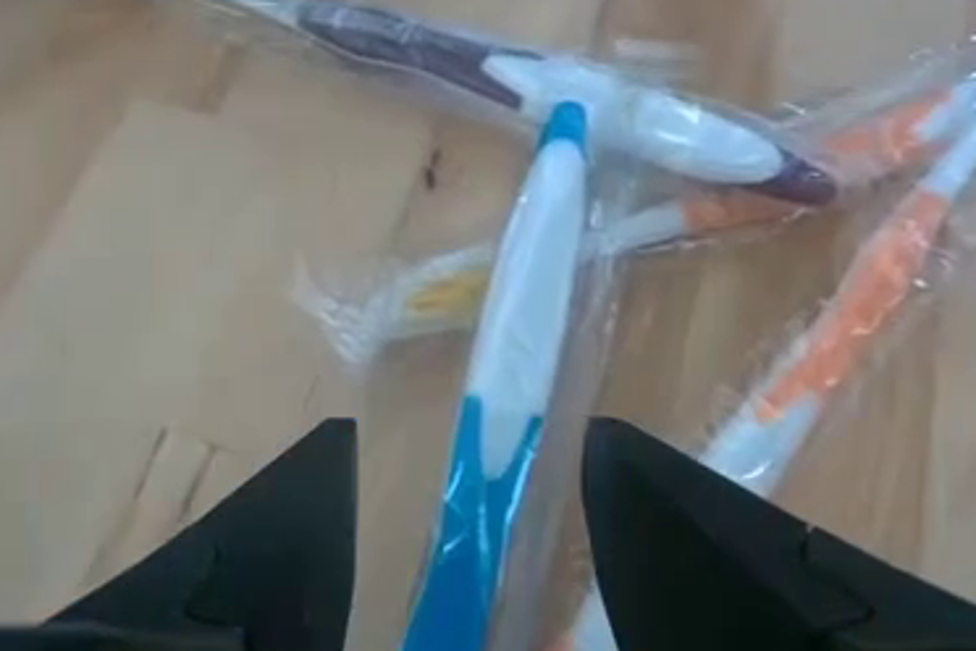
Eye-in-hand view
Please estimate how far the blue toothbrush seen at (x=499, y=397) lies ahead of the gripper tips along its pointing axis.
Close to 2.5 cm.
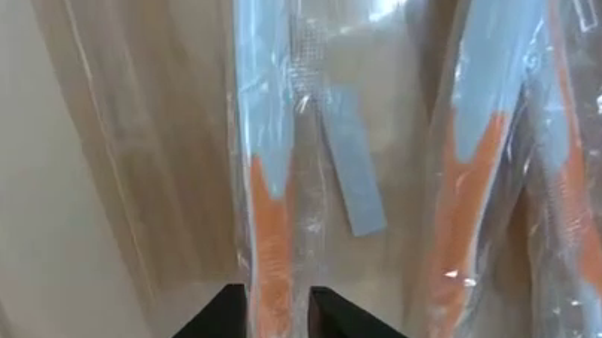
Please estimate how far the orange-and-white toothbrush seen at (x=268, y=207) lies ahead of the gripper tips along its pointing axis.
Close to 1.9 cm.
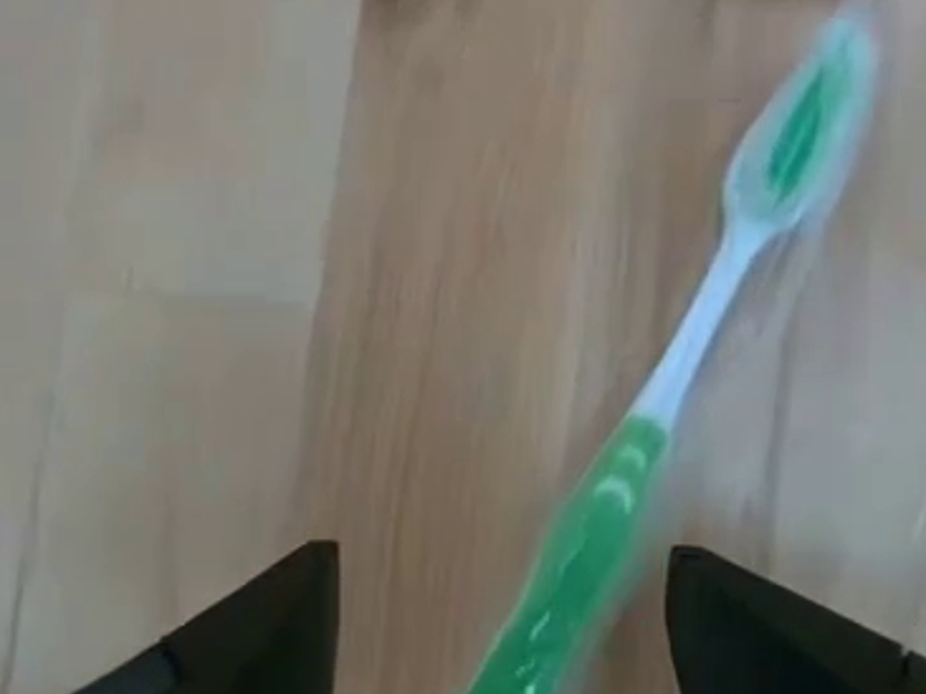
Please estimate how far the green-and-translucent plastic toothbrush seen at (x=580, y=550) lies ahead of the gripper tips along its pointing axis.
Close to 2.0 cm.
